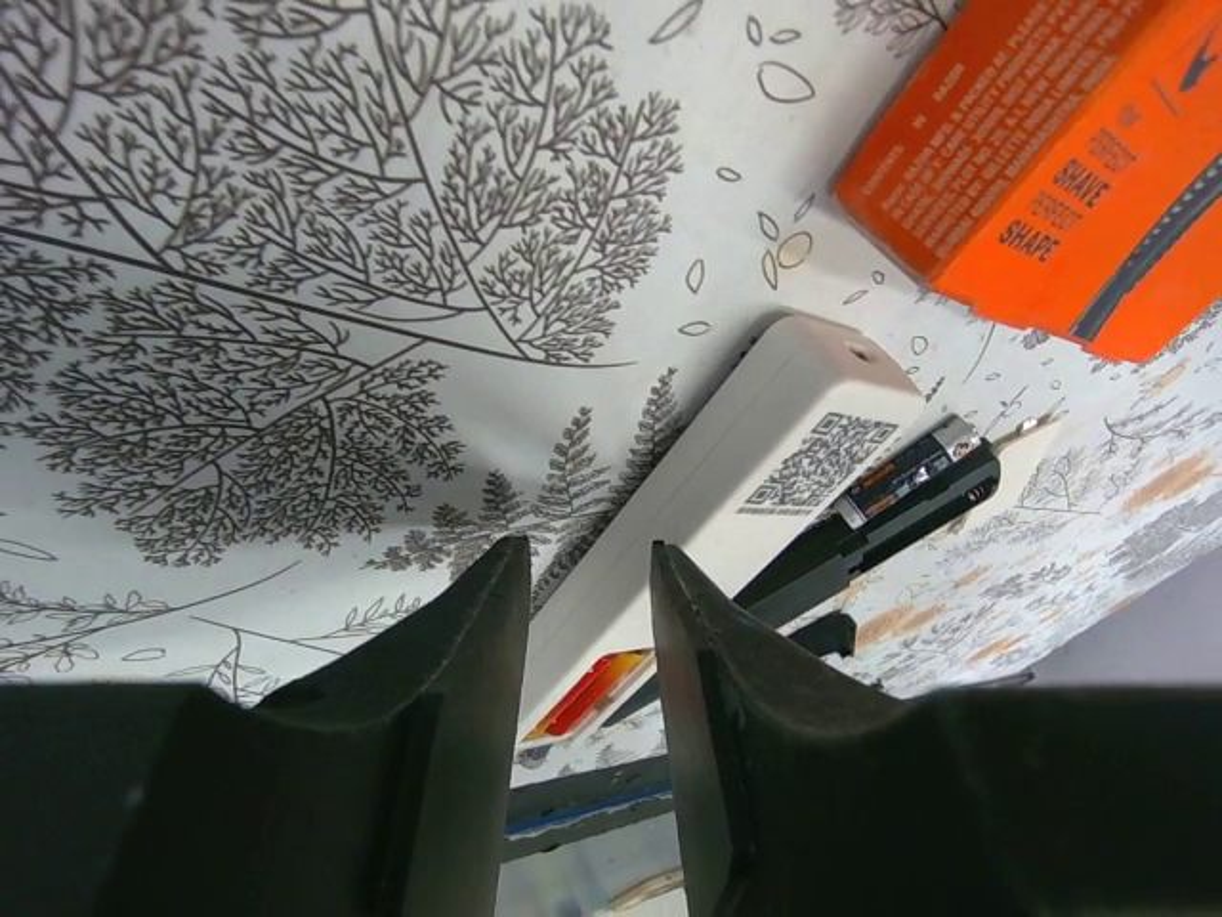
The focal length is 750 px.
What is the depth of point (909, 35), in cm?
10.4
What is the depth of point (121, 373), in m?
0.094
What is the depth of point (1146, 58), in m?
0.091
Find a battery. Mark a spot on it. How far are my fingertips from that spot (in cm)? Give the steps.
Where the fingertips would meet: pixel (589, 556), depth ≈ 14.9 cm
Battery: pixel (884, 486), depth ≈ 21.2 cm
Ahead = object depth - fingertip depth = 21.2 - 14.9 = 6.3 cm
Right of the fingertips ≈ 8.3 cm
Down from the fingertips ≈ -1.2 cm
Straight-line distance = sqrt(ahead^2 + right^2 + down^2) = sqrt(6.3^2 + 8.3^2 + (-1.2)^2) = 10.5 cm
